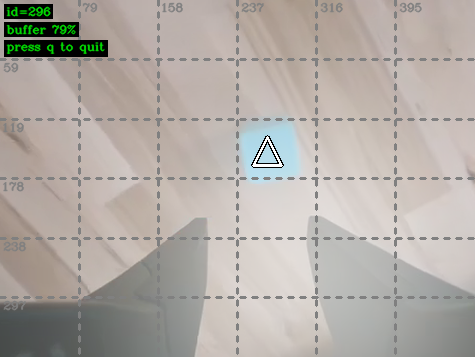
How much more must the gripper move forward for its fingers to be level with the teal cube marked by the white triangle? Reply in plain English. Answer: Approximately 3 in.
